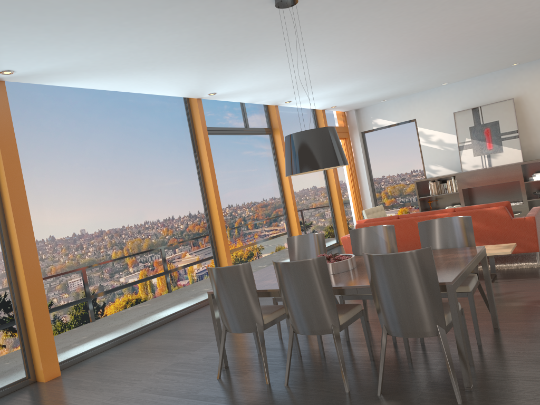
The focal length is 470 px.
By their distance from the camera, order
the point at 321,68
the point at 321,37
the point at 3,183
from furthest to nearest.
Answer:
the point at 321,68, the point at 321,37, the point at 3,183

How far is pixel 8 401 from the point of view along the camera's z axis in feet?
14.6

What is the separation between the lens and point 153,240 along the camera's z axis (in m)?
6.44

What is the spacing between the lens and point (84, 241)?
18.3 feet

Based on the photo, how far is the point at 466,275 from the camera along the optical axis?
3332 millimetres

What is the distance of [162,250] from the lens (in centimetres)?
654

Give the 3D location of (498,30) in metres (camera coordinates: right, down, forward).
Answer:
(3.20, -2.36, 6.57)

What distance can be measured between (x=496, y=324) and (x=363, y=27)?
11.2ft

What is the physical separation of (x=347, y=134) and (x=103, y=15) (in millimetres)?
8566

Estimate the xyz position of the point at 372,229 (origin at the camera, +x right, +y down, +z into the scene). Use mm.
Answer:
(1030, 315, 4719)

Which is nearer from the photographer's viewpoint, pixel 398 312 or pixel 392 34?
pixel 398 312

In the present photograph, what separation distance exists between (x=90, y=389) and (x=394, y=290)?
303 centimetres

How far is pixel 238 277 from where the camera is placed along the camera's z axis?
12.4 feet

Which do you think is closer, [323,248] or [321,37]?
[323,248]

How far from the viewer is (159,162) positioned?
6736 millimetres

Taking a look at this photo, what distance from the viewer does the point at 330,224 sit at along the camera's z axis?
10.7 metres

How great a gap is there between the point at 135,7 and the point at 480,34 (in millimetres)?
5023

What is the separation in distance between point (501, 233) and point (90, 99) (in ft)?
17.8

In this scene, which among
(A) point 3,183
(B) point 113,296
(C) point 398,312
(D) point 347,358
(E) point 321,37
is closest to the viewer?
(C) point 398,312

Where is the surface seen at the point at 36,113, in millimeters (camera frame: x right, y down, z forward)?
(-2665, -966, 5328)

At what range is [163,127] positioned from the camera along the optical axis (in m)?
6.89

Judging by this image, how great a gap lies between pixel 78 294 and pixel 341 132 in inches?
303

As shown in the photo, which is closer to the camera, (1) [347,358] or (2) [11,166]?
(1) [347,358]
